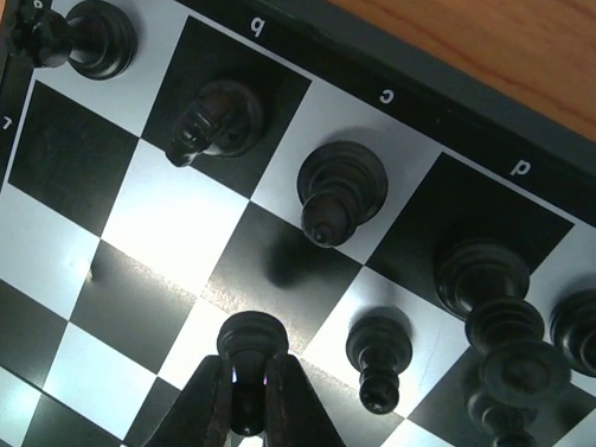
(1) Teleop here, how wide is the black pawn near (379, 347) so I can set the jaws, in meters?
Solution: Best guess: 0.013 m.
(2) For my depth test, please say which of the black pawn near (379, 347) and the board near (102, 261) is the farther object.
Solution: That would be the board.
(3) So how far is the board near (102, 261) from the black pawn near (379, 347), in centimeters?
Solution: Just about 7.7 cm.
